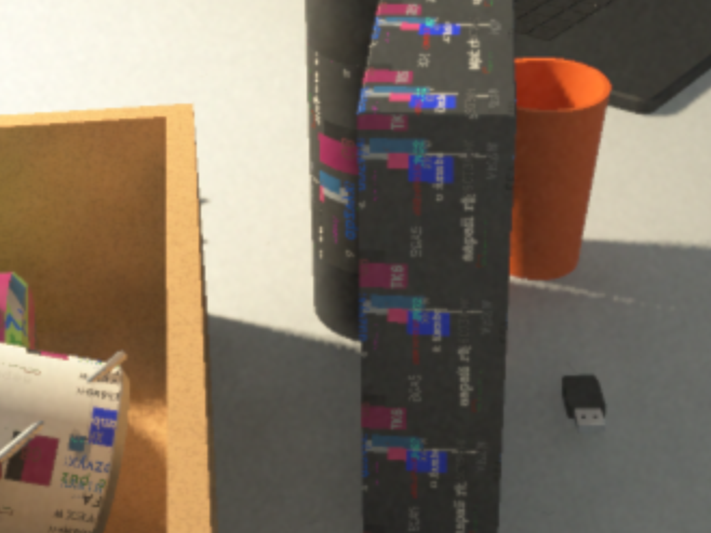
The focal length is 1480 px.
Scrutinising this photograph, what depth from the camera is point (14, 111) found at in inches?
38.29

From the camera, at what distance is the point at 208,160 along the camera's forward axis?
2.981 ft

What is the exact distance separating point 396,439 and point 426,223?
0.095m

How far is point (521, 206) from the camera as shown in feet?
2.500

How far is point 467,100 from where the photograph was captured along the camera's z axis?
1.653 ft

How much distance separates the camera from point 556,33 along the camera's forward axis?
1.037 metres

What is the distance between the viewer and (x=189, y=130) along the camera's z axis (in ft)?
2.219

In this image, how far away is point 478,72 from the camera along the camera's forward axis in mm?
523

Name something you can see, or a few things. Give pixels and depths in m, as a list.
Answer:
- box (435, 262): 0.526 m
- cup (554, 162): 0.744 m

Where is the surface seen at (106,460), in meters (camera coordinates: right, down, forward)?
(-0.092, 0.072, 0.553)

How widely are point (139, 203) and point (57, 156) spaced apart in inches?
1.82

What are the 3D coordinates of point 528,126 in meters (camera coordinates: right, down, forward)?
(0.085, -0.069, 0.732)

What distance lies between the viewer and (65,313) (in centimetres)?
74.0
